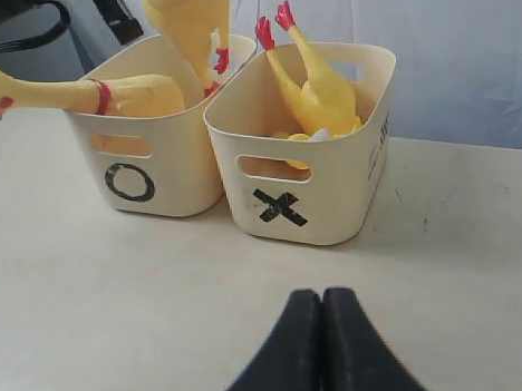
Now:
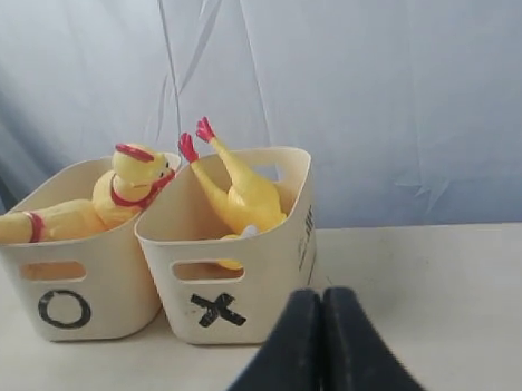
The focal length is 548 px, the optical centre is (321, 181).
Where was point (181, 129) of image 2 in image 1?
[260, 12]
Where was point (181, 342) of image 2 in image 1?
[241, 231]
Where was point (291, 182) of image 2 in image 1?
[371, 85]
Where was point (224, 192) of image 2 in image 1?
[298, 86]
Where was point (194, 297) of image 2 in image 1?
[257, 192]
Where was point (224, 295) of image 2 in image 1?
[288, 195]
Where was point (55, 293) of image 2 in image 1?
[121, 166]
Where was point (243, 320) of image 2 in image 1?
[304, 221]
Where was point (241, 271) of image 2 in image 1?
[307, 173]
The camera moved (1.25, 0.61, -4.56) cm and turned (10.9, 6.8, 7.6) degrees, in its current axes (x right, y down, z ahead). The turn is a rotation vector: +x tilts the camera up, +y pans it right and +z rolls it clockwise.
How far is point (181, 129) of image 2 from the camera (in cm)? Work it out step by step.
Same point in image 1: (260, 12)
Lens distortion: small
Without the rotation = (260, 12) rotated by (-10.9, -6.8, -7.6) degrees = (182, 132)
Parallax in y = 132 − 129 = 3 px, too small to triangulate
Depth ≈ 95.2 cm
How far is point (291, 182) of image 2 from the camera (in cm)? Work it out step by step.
Same point in image 1: (371, 85)
Lens distortion: small
Without the rotation = (371, 85) rotated by (-10.9, -6.8, -7.6) degrees = (300, 189)
Parallax in x = 300 − 291 = 9 px, too small to triangulate
Depth ≈ 75.5 cm
